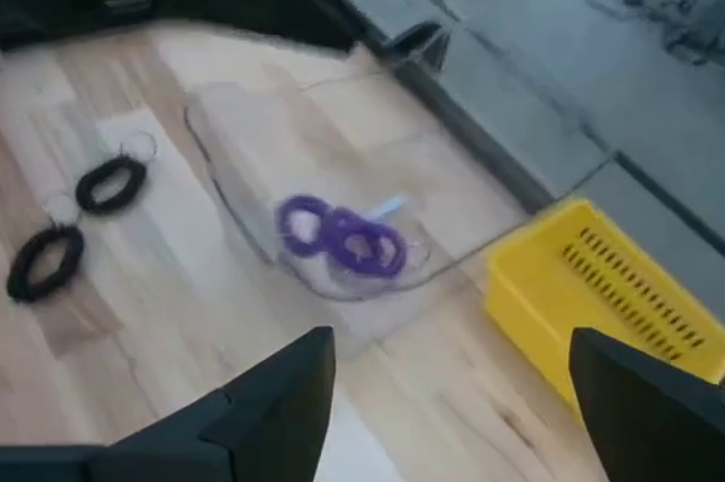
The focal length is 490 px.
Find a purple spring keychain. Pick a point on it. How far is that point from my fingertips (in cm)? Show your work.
Where the fingertips would meet: pixel (455, 344), depth ~ 10.9 cm
Purple spring keychain: pixel (367, 247), depth ~ 35.9 cm
Forward = object depth - fingertip depth = 35.9 - 10.9 = 25.0 cm
Right of the fingertips ~ -4.0 cm
Down from the fingertips ~ -2.8 cm
Total distance = sqrt(forward**2 + right**2 + down**2) = sqrt(25.0**2 + (-4.0)**2 + (-2.8)**2) = 25.5 cm
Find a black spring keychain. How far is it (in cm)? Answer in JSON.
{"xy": [24, 289], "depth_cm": 30.0}
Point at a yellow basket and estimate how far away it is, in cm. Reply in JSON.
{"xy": [575, 277], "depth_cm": 39.7}
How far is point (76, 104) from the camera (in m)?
0.39
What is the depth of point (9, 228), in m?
0.32
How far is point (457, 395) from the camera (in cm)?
32.6
